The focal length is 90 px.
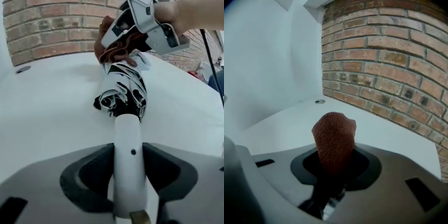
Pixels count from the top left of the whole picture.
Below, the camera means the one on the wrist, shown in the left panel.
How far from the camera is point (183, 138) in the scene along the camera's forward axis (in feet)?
0.44

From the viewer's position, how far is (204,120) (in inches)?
6.12

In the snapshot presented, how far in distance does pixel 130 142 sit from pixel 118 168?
0.03m

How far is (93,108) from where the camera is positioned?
0.18 m

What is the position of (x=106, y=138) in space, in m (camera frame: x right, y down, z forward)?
(-0.009, 0.040, 0.141)

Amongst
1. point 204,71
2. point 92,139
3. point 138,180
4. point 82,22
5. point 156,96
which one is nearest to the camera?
point 138,180

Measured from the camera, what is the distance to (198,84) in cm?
27.5

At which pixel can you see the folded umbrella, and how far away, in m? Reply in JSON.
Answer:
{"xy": [123, 87], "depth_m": 0.128}

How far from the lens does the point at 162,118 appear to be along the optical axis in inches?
6.46

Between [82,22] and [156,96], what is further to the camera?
[82,22]

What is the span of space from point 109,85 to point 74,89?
0.12 metres

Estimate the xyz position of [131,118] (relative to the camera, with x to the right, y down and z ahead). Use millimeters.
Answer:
(25, 9, 119)

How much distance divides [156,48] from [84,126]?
0.19 meters

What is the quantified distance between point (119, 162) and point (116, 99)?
3.25 inches

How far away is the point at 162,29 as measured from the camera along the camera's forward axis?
0.310 feet

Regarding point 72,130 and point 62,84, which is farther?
point 62,84

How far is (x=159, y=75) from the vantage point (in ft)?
0.96

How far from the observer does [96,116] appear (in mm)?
167
